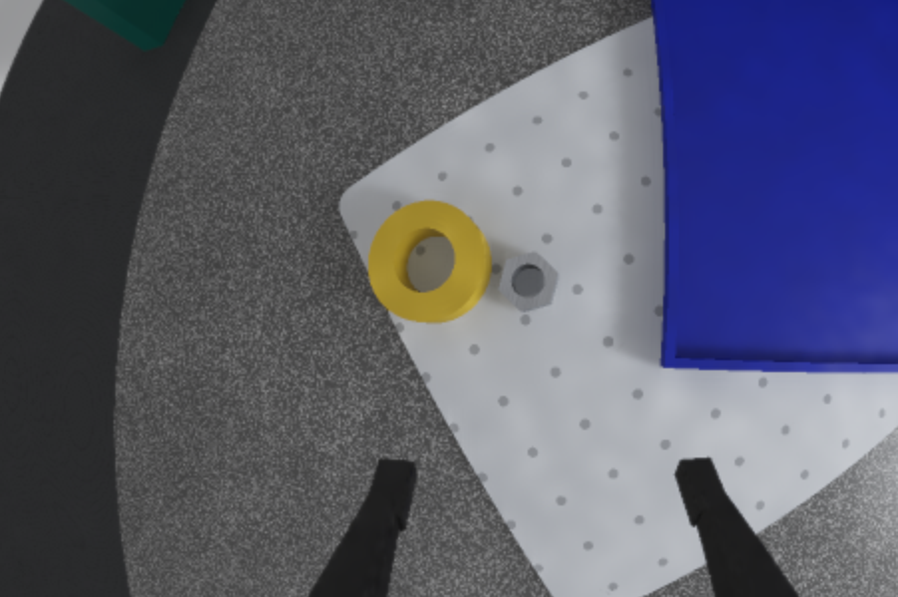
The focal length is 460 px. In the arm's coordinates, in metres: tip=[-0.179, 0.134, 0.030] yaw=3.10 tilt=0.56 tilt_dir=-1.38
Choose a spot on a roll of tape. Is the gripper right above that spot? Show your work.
Roll of tape: pixel (401, 247)
Spot straight below the gripper: (563, 409)
Offset right in the picture ≈ -0.082 m
Offset up in the picture ≈ 0.081 m
Picture right, in the arm's axes = (cos(yaw), sin(yaw)) = (cos(3.10), sin(3.10)) = (-0.999, 0.042)
Picture up, in the arm's axes = (-sin(yaw), cos(yaw)) = (-0.042, -0.999)
Move = offset right × picture right + offset up × picture up = -0.082 × (-0.999, 0.042) + 0.081 × (-0.042, -0.999) = (0.079, -0.084) m
Goal = tip + move = (-0.179, 0.134) + (0.079, -0.084) = (-0.100, 0.050) m
Distance to move = √(0.079² + (-0.084)²) = 0.115 m
Lined up (within 0.02 m)? 0.115 ≥ 0.02, so no
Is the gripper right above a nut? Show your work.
Nut: pixel (526, 263)
Spot straight below the gripper: (563, 409)
Offset right in the picture ≈ -0.018 m
Offset up in the picture ≈ 0.071 m
Picture right, in the arm's axes = (cos(yaw), sin(yaw)) = (cos(3.10), sin(3.10)) = (-0.999, 0.042)
Picture up, in the arm's axes = (-sin(yaw), cos(yaw)) = (-0.042, -0.999)
Move = offset right × picture right + offset up × picture up = -0.018 × (-0.999, 0.042) + 0.071 × (-0.042, -0.999) = (0.015, -0.072) m
Goal = tip + move = (-0.179, 0.134) + (0.015, -0.072) = (-0.164, 0.062) m
Distance to move = √(0.015² + (-0.072)²) = 0.074 m
Lined up (within 0.02 m)? 0.074 ≥ 0.02, so no
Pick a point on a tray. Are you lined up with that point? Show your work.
Tray: pixel (811, 168)
Spot straight below the gripper: (563, 409)
Offset right in the picture ≈ 0.141 m
Offset up in the picture ≈ 0.129 m
Picture right, in the arm's axes = (cos(yaw), sin(yaw)) = (cos(3.10), sin(3.10)) = (-0.999, 0.042)
Picture up, in the arm's axes = (-sin(yaw), cos(yaw)) = (-0.042, -0.999)
Move = offset right × picture right + offset up × picture up = 0.141 × (-0.999, 0.042) + 0.129 × (-0.042, -0.999) = (-0.146, -0.123) m
Goal = tip + move = (-0.179, 0.134) + (-0.146, -0.123) = (-0.325, 0.011) m
Distance to move = √((-0.146)² + (-0.123)²) = 0.191 m
Lined up (within 0.02 m)? 0.191 ≥ 0.02, so no
